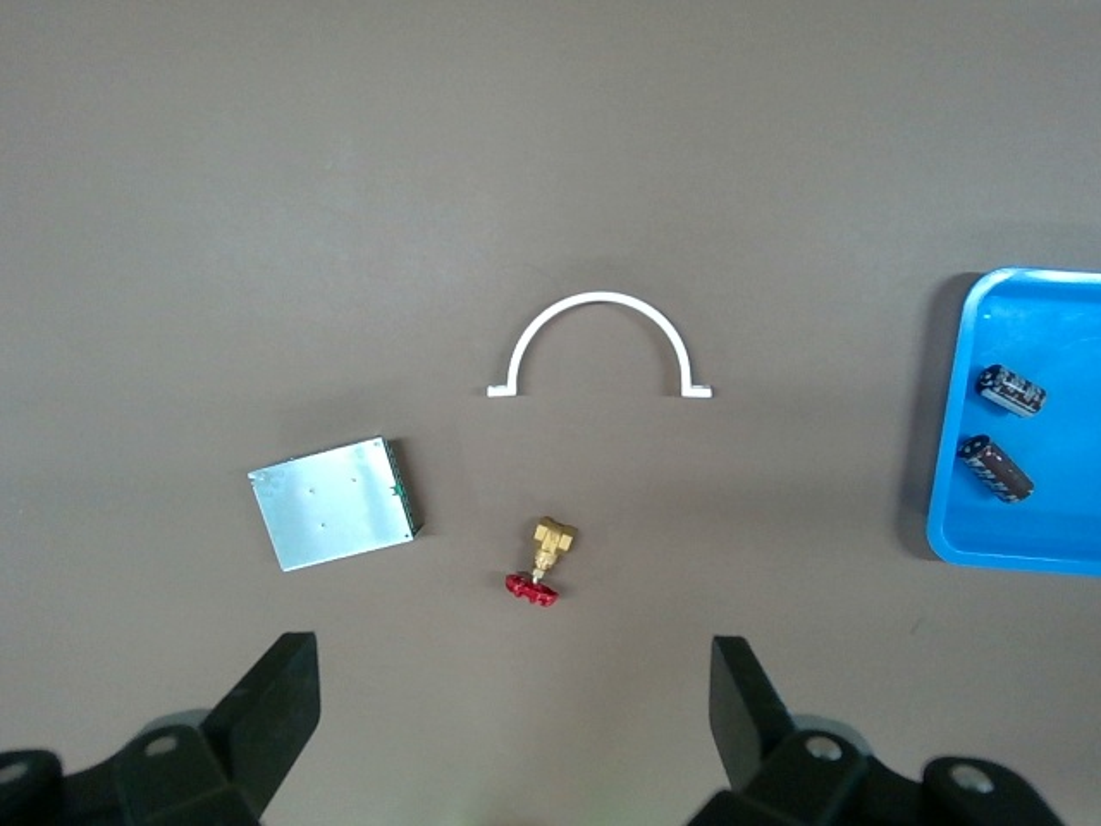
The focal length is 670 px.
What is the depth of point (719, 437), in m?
0.615
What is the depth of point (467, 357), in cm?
61.3
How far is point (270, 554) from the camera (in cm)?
65.2
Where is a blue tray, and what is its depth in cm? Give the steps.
Location: (964, 536)
Edges: (1013, 267), (1013, 568)
Size in the image = 568 - 267 = 301 px
True size ≈ 26.4 cm
Distance = focal length * true size / size in the image = 670 * 26.4 / 301 = 58.8 cm
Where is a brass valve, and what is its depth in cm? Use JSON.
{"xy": [546, 565], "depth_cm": 61.6}
